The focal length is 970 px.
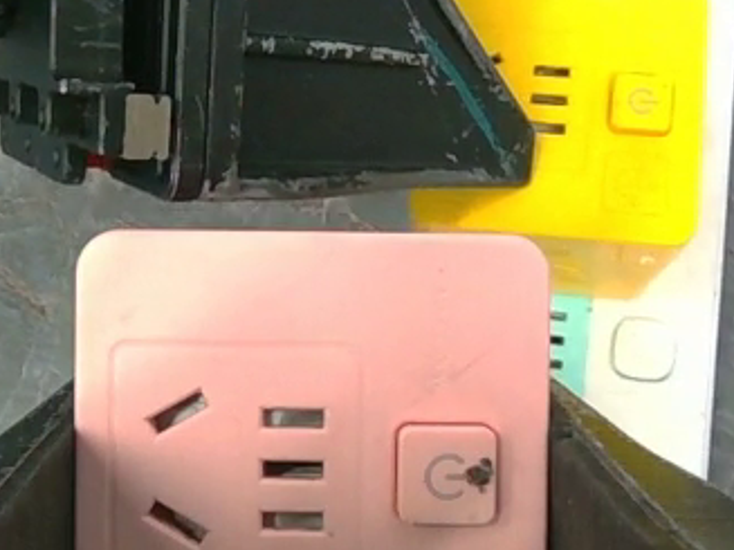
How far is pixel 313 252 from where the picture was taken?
11.8 centimetres

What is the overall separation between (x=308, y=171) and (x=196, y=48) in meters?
0.034

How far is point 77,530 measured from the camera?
0.118 meters

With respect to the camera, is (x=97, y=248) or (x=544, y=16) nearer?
(x=97, y=248)

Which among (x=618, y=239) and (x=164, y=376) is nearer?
(x=164, y=376)

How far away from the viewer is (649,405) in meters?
0.247

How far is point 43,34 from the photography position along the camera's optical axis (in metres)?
0.134

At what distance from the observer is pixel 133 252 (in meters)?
0.118

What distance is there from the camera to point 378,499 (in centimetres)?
11.8

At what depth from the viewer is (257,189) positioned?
159mm

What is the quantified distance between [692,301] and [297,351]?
0.532ft

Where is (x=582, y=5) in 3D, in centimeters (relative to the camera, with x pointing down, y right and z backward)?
(-5.7, 4.6, -20.9)

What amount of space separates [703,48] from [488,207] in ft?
0.184

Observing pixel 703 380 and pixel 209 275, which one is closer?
pixel 209 275

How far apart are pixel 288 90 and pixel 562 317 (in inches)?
4.73

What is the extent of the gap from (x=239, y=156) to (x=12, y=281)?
0.562 ft

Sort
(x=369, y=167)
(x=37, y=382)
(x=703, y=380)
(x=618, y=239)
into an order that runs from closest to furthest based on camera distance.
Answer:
(x=369, y=167) → (x=618, y=239) → (x=703, y=380) → (x=37, y=382)

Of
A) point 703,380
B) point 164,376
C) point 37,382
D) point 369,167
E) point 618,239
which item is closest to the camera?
point 164,376

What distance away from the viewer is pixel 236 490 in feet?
0.385

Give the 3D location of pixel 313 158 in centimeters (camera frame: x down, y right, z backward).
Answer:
(-2.0, -1.0, -16.8)

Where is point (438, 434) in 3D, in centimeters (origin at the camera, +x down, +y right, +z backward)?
(1.9, 0.8, -11.7)

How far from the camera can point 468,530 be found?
0.388 ft
